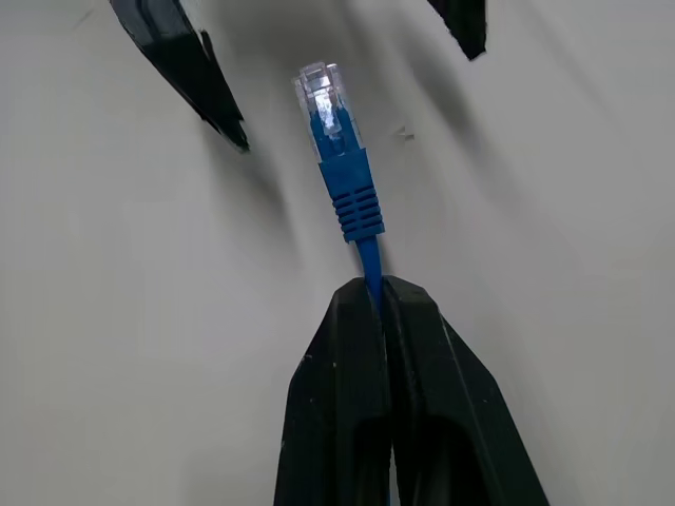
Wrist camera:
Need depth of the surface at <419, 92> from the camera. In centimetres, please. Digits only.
16.6
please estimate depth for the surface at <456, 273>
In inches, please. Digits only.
5.4
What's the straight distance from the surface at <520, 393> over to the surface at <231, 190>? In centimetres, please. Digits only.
11.4
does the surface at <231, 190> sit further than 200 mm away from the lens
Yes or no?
No
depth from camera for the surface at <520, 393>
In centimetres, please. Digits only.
12.2
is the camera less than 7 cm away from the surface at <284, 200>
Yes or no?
No
